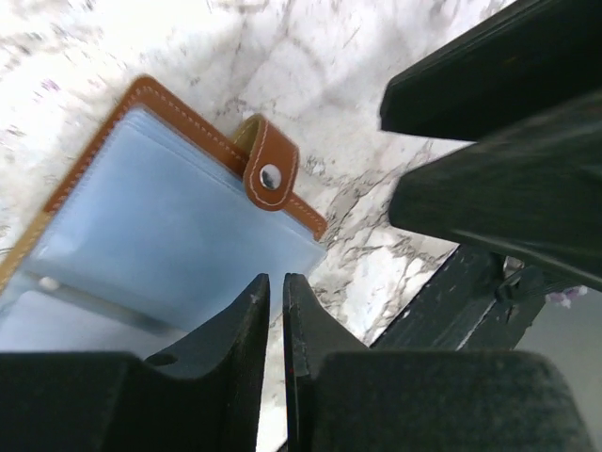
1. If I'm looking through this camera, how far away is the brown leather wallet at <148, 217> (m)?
0.144
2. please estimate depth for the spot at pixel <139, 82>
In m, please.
0.139
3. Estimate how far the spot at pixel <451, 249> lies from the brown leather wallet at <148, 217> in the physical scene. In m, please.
0.213
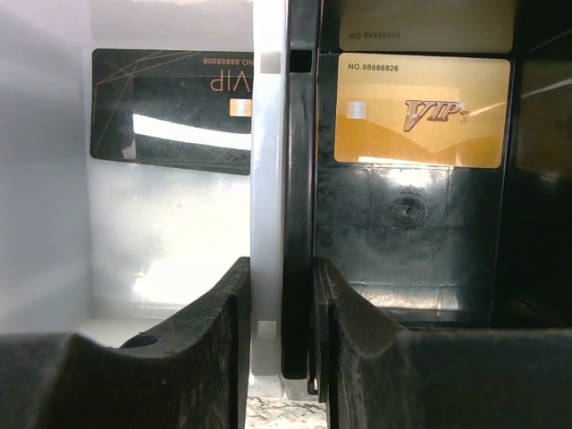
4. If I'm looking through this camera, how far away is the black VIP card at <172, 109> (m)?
0.219
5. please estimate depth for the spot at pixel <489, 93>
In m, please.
0.201
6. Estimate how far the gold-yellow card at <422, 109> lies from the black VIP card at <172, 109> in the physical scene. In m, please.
0.136
